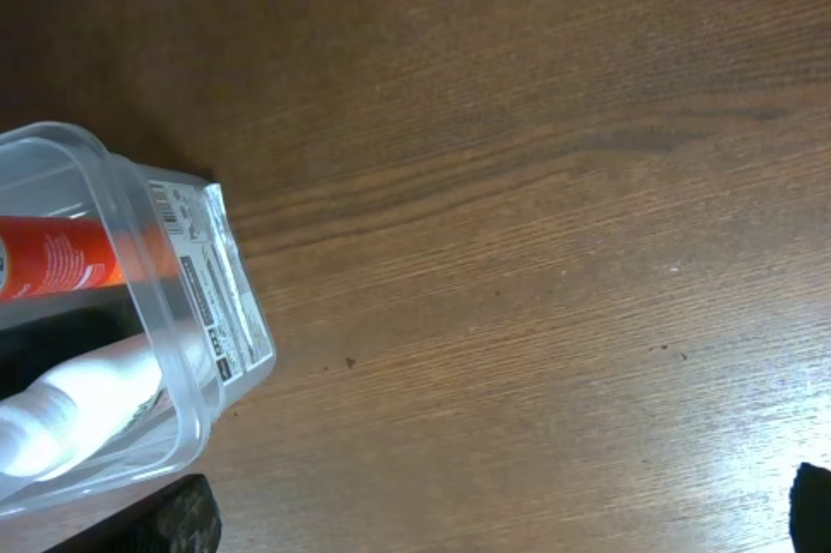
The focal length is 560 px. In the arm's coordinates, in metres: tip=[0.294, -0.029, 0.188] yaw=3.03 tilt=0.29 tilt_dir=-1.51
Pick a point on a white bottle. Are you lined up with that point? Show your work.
White bottle: at (47, 427)
Where the gripper would land: (503, 317)
Offset right in the image ~ -0.157 m
Offset up in the image ~ -0.022 m
Image right, in the arm's axes = (cos(yaw), sin(yaw)) = (cos(3.03), sin(3.03)) = (-0.994, 0.111)
Image up, in the arm's axes = (-sin(yaw), cos(yaw)) = (-0.111, -0.994)
Move = offset right * image right + offset up * image up = -0.157 * (-0.994, 0.111) + (-0.022) * (-0.111, -0.994) = (0.159, 0.004) m
Goal = tip + move = (0.294, -0.029) + (0.159, 0.004) = (0.453, -0.025) m
Distance to move = sqrt(0.159**2 + 0.004**2) = 0.159 m
Lined up (within 0.02 m)? 0.159 >= 0.02, so no
